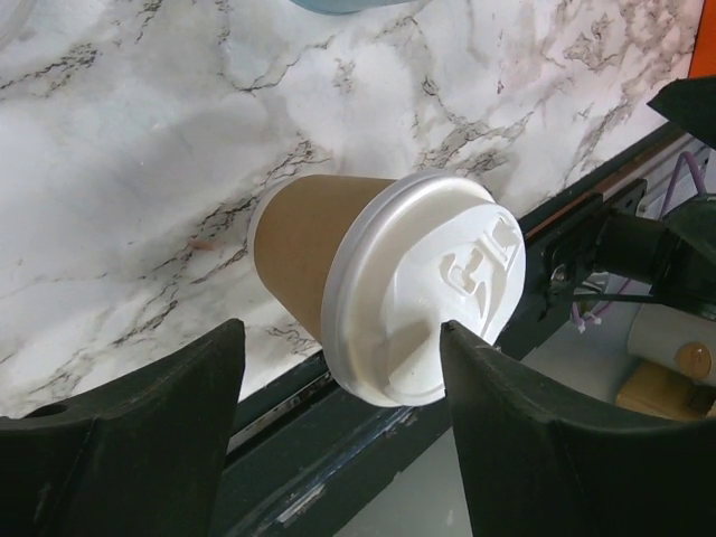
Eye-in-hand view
Which direction, left or right, aligns the end effector with the white lid at (x=431, y=256)?
right
What's the distance to the white lid at (x=431, y=256) from the camera position? A rough figure will do. Say it as you would aloud.
fourteen centimetres
